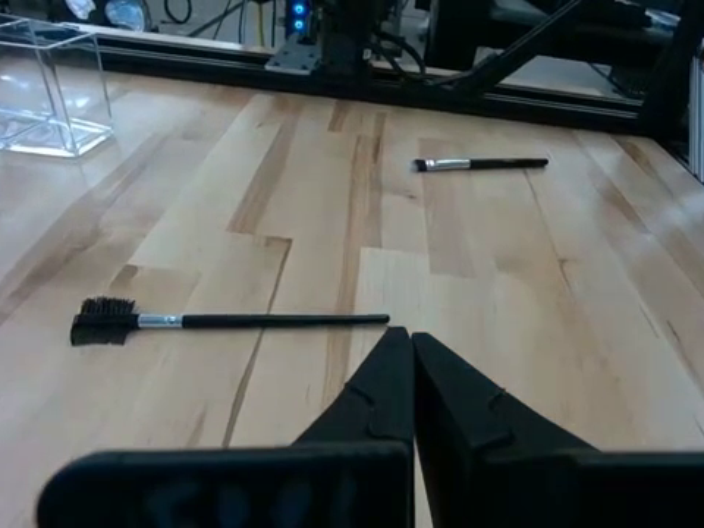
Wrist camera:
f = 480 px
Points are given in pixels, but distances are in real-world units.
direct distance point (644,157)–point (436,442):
20.0 inches
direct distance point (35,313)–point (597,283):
12.4 inches
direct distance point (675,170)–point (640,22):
16.2 inches
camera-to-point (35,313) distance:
9.2 inches
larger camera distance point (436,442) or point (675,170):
point (675,170)
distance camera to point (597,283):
11.6 inches
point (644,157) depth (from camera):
18.6 inches
